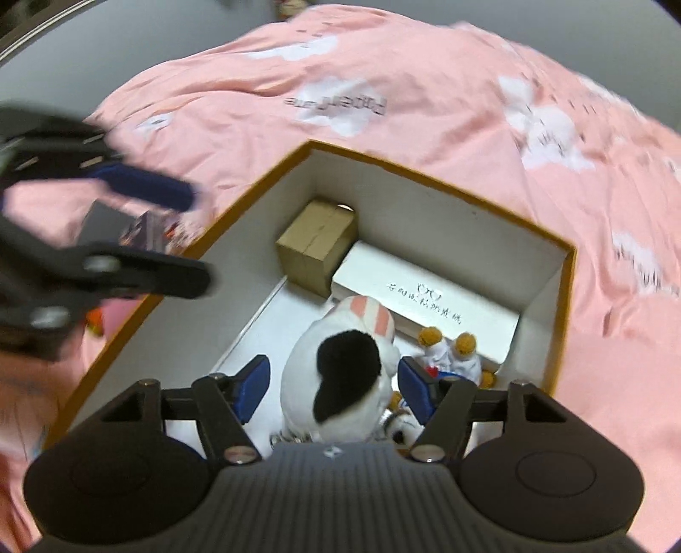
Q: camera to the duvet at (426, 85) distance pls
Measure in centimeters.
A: Close to 35.7 cm.
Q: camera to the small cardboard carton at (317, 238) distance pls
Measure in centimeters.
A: Close to 25.4 cm.
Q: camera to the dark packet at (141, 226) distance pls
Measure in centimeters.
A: Close to 26.7 cm.
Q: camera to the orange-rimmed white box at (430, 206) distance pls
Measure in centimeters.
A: Close to 22.0 cm.
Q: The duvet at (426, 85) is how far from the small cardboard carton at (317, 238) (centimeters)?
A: Approximately 29.0 cm.
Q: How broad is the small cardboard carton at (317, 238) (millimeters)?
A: 54 mm
